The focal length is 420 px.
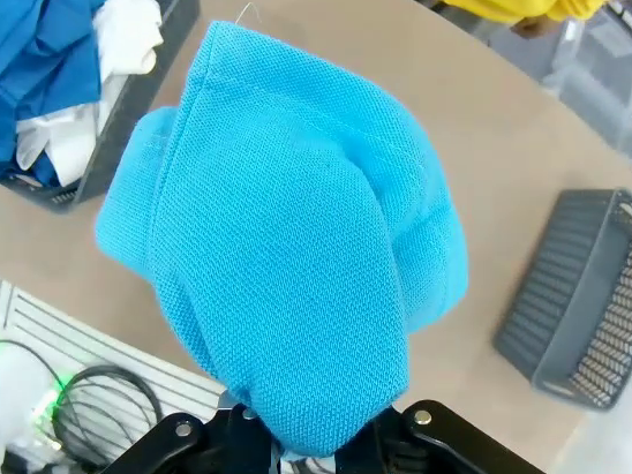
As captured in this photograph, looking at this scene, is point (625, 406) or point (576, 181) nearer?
point (576, 181)

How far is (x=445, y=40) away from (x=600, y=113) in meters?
1.425

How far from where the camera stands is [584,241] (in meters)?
0.478

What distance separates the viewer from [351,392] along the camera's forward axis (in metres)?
0.093

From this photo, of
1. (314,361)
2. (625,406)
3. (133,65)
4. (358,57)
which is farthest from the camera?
(625,406)

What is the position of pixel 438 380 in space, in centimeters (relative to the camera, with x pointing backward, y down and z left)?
(-59.1, 21.6, -18.6)

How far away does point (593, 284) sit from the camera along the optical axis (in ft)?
1.980

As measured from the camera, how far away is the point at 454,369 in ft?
1.943

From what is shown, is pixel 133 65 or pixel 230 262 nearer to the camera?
pixel 230 262

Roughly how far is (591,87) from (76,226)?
186.5 cm

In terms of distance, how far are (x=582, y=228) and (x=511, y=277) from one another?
136 millimetres

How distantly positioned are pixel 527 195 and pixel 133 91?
541mm

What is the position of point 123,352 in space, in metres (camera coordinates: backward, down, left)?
(-0.666, 0.200, 0.339)

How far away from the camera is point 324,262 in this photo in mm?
98

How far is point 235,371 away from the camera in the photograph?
95 millimetres

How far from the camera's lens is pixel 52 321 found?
25.15 inches

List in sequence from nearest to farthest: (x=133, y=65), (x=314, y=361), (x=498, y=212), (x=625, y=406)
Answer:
(x=314, y=361)
(x=133, y=65)
(x=498, y=212)
(x=625, y=406)

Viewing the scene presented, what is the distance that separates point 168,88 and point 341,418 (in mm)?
496

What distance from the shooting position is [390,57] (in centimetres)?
51.3

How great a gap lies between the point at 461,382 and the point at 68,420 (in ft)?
2.354

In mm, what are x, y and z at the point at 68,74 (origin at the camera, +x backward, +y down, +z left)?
(-327, -155, 233)

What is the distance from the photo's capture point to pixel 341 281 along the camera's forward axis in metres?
0.098

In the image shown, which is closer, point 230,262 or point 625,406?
point 230,262
